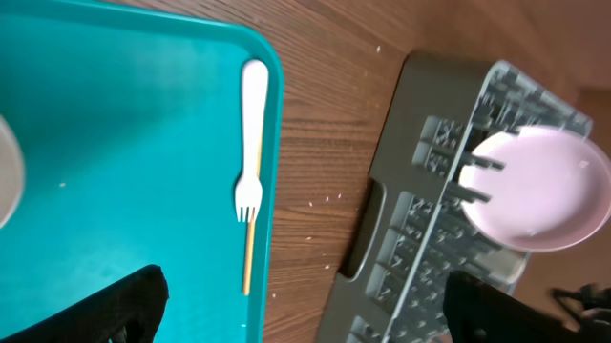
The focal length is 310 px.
Per the wrist feed, pointing the jaws at the white fork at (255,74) needs a move up.
The planar move that aligns the end effector with the teal tray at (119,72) is 13.1 centimeters to the left and 4.0 centimeters up.
The left-right offset of the white fork with respect to the end effector is 4.3 centimeters to the left.
Projected onto the approach axis, the distance from the fingertips to the teal tray comes to 15.4 centimeters.
Along the tool axis, the white fork sits beyond the tool tip by 20.2 centimeters.
